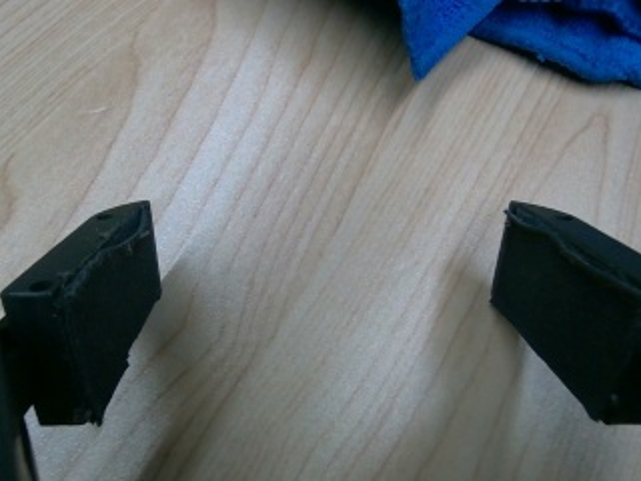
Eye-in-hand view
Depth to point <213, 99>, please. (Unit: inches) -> 5 inches.
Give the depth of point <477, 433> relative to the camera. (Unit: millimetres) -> 91 millimetres.
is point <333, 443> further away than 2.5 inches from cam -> Yes.
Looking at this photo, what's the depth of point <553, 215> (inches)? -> 3 inches.
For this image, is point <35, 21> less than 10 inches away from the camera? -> Yes.
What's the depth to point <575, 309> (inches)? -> 3 inches.
